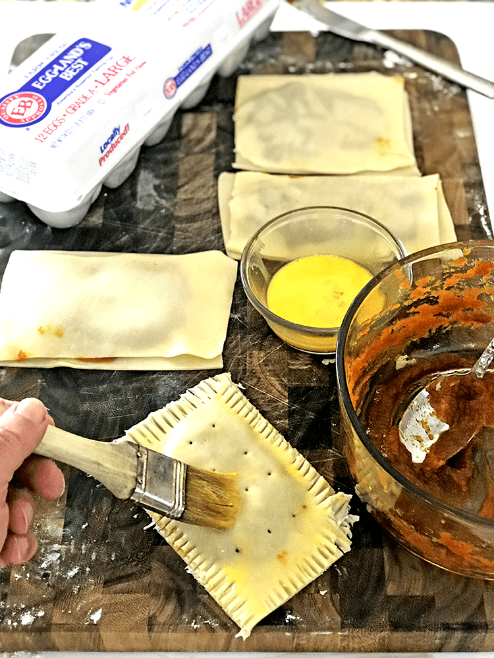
### Report the depth value at the metal ferrule on brush seen at (160, 483). Give it in m.
0.535

### Whats the length of the pastry dough square seen at (269, 503)
Give it in m.
0.123

### For my lab report, what is the width of the pastry dough square seen at (269, 503)? Give it in m.
0.087

### I'd like to know the width of the metal ferrule on brush seen at (160, 483). Give it in m.
0.040

### Between the small glass bowl seen at (310, 243) and the pastry brush seen at (149, 478), which is further from where the shot was taken?
small glass bowl

### For my lab report, what is the width of the small glass bowl seen at (310, 243)? Give it in m.
0.092

